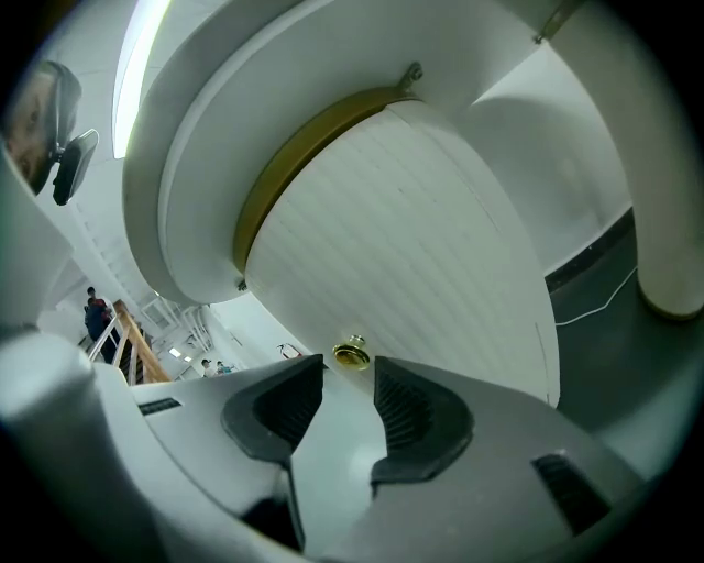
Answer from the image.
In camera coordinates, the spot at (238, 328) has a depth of 2.22 m.
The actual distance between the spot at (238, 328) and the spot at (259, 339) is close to 0.59 m.
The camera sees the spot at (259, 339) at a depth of 1.97 m.
